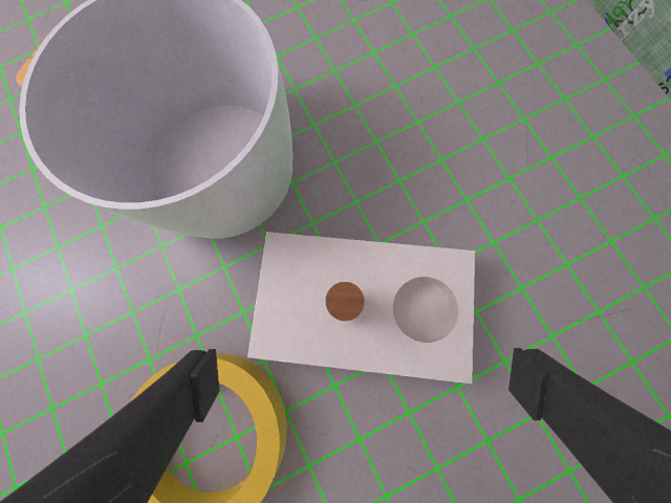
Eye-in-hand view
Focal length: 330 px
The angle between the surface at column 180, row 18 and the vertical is 3°.
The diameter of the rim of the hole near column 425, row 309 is 4.2 cm.
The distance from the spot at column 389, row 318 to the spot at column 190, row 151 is 20.6 cm.
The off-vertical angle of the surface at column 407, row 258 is 90°.
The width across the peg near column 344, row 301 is 2.0 cm.
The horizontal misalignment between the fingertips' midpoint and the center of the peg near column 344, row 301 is 2.6 cm.
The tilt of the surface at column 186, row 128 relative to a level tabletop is 0°.
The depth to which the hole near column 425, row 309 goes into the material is 1.7 cm.
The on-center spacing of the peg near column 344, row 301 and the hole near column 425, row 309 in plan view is 5.2 cm.
